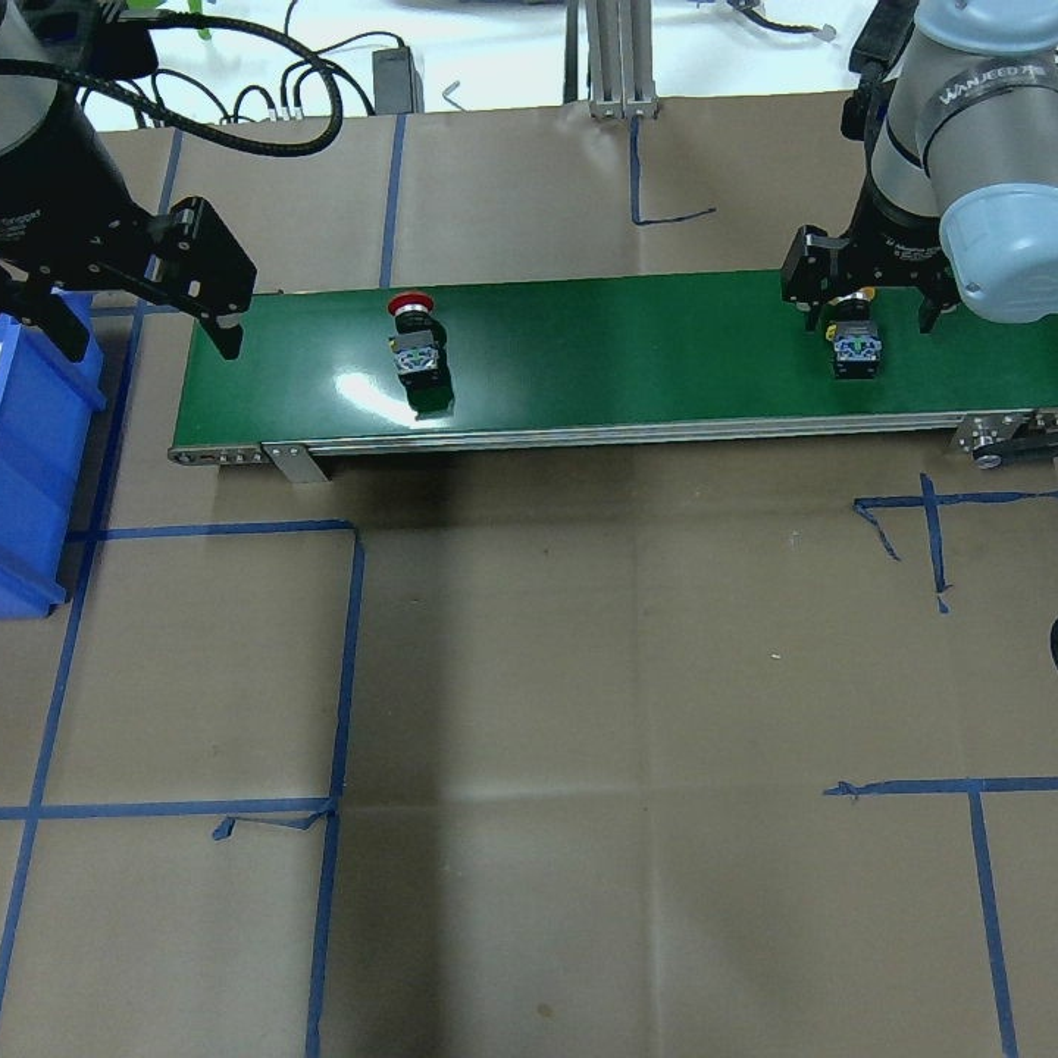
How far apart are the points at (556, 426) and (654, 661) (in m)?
0.209
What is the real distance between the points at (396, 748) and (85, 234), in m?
0.462
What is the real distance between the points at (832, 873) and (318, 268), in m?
0.730
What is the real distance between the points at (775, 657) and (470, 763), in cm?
25.5
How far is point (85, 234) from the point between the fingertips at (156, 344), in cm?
12.4
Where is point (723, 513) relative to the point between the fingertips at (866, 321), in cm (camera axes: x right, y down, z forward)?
-10.9, 15.4, 5.3
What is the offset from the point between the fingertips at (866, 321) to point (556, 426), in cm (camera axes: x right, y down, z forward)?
-25.1, 8.3, 2.3
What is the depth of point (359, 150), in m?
1.079
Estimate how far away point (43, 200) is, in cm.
45.1
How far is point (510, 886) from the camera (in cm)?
76.6
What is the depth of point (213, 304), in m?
0.544
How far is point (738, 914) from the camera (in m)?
0.742
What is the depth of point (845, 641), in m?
0.830
